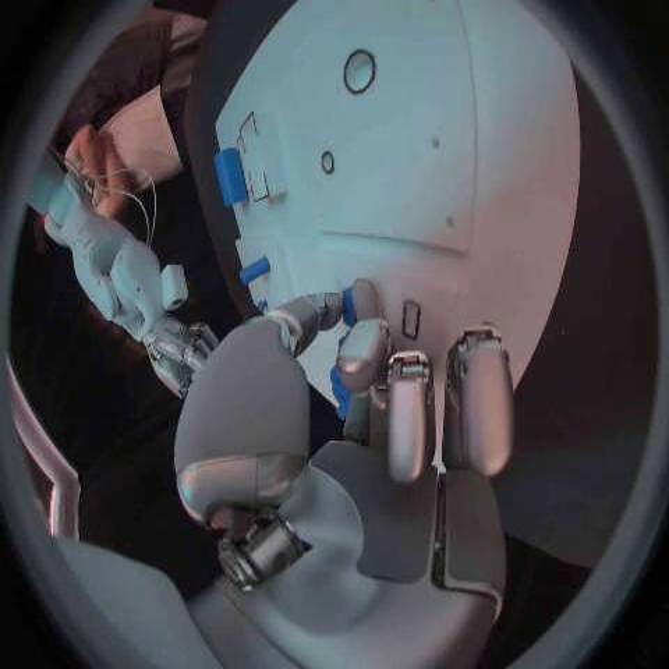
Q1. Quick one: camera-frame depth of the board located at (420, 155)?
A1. The depth is 0.069 m.

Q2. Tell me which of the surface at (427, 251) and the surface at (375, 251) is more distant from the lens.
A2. The surface at (375, 251) is more distant.

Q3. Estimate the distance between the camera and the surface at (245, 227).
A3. It's about 0.249 m away.

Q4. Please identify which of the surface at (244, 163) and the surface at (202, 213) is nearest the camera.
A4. Going with the surface at (244, 163).

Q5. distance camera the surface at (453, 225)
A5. The camera is 0.074 m from the surface at (453, 225).

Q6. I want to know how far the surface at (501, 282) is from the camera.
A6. 0.072 m, roughly.

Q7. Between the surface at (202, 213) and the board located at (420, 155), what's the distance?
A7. Somewhere around 0.636 m.

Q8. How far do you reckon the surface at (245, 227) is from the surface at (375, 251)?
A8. Somewhere around 0.228 m.

